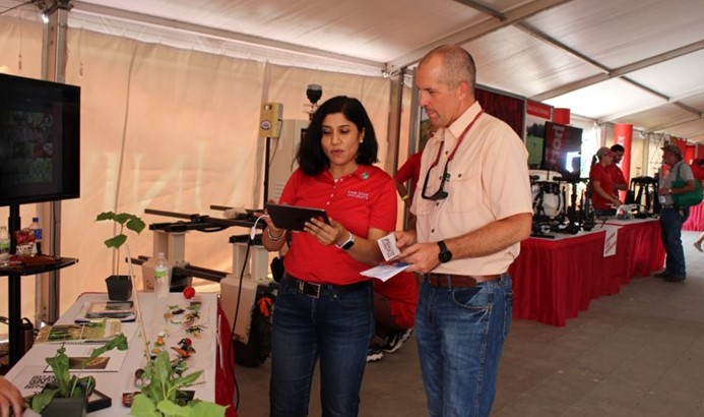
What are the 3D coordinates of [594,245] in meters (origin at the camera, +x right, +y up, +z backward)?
(2.27, -0.35, -5.13)

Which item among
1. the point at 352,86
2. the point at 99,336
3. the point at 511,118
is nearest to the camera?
the point at 99,336

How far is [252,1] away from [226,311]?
226 cm

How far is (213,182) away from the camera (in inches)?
185

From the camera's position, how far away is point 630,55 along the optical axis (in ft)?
24.3

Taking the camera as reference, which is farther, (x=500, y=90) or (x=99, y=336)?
(x=500, y=90)

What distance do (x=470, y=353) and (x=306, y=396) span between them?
0.60 meters

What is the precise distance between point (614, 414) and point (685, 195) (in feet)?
14.5

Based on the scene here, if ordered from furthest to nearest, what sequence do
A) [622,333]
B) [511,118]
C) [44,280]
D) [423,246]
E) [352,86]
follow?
[511,118], [352,86], [622,333], [44,280], [423,246]

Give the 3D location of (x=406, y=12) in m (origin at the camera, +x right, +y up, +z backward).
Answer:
(0.46, 1.66, -4.66)

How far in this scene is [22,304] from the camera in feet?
12.0

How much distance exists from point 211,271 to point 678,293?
513cm

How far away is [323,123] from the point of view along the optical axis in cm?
183

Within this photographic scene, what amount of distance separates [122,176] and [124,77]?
2.36 feet

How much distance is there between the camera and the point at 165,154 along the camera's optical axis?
4328 millimetres

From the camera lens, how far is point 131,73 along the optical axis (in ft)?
13.3

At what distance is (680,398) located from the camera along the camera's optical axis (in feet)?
10.3

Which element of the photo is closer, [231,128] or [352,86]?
[231,128]

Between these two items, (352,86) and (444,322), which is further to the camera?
(352,86)

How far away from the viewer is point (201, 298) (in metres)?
2.30

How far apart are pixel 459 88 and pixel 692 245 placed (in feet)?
35.4

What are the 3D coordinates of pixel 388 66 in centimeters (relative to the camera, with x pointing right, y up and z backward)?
(39, 151, -584)

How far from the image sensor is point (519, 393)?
3.14 meters
